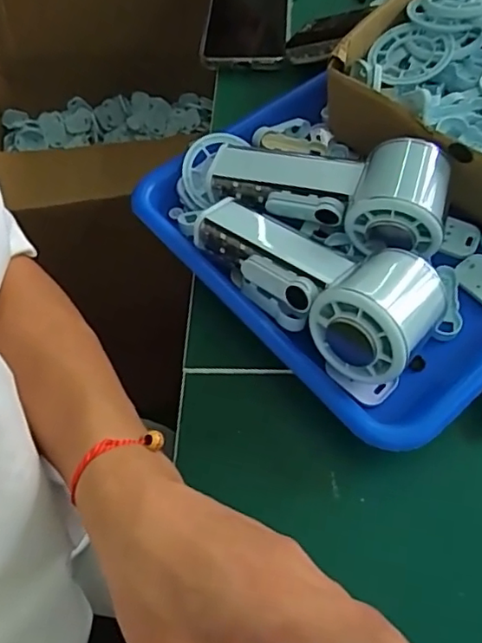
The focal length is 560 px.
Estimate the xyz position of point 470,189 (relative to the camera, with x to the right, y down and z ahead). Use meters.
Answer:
(0.145, -0.084, 0.347)

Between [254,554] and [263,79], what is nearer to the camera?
[254,554]

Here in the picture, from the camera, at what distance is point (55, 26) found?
32.28 inches

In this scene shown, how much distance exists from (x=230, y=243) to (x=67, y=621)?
220 millimetres

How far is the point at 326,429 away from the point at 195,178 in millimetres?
198

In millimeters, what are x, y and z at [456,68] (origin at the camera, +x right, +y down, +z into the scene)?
(148, -173, 373)

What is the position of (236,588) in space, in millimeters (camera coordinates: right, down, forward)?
(-2, 98, 212)

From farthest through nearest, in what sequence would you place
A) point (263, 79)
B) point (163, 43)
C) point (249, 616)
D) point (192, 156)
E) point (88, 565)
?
point (163, 43), point (263, 79), point (192, 156), point (88, 565), point (249, 616)

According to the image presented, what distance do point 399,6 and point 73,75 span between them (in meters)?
0.637

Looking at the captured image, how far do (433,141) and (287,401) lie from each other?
17.9cm

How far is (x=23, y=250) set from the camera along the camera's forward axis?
34.0 cm

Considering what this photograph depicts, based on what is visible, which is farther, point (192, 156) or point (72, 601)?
point (192, 156)

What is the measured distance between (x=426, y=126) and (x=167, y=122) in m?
0.674

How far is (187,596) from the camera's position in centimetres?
21.5

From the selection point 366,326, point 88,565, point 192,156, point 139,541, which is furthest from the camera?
point 192,156

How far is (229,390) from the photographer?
0.340 meters

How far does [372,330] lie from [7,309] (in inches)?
7.80

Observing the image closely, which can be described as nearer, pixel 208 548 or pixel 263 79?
pixel 208 548

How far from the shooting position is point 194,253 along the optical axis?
35.5 cm

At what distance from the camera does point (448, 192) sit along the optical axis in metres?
0.362

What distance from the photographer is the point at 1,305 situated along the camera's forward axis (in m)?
0.317

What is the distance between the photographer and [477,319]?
33.4 cm

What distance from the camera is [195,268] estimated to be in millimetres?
348
